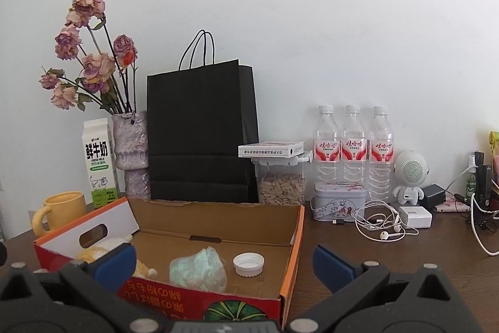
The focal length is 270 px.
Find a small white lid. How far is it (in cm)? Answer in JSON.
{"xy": [248, 265], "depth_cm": 34.6}
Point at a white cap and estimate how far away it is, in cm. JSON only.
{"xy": [378, 109], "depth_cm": 51.2}
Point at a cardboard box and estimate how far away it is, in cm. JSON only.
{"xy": [168, 230], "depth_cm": 48.8}
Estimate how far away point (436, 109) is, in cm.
47.9
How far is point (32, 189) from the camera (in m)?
1.114
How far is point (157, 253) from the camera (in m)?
0.428
